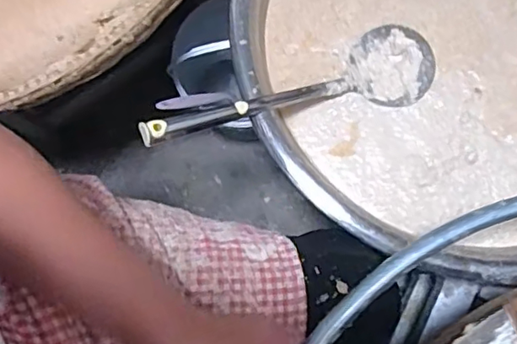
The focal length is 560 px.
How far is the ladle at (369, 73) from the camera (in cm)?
66.2
